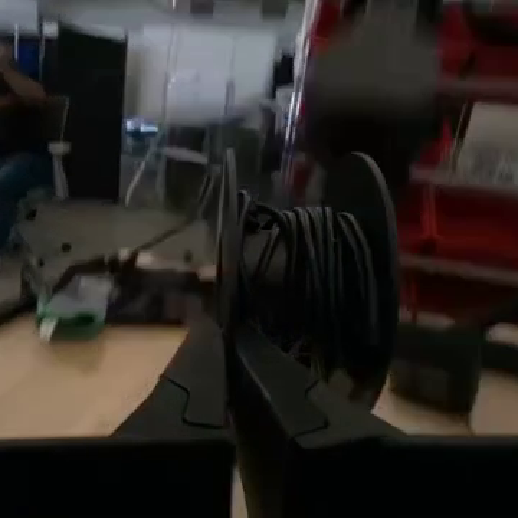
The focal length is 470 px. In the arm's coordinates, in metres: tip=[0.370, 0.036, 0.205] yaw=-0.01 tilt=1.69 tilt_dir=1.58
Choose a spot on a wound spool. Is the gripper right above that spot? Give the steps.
Wound spool: at (312, 281)
Going straight down, the gripper lands at: (235, 343)
Gap right in the picture ≈ 0.018 m
Gap up in the picture ≈ 0.013 m
Picture right, in the arm's axes = (cos(yaw), sin(yaw)) = (cos(-0.01), sin(-0.01)) = (1.000, -0.010)
Picture up, in the arm's axes = (-sin(yaw), cos(yaw)) = (0.010, 1.000)
Move = gap right × picture right + gap up × picture up = 0.018 × (1.000, -0.010) + 0.013 × (0.010, 1.000) = (0.018, 0.013) m
Target = tip + move = (0.370, 0.036) + (0.018, 0.013) = (0.388, 0.049) m
Length of the move = √(0.018² + 0.013²) = 0.022 m
Lined up (within 0.02 m)? 0.022 ≥ 0.02, so no
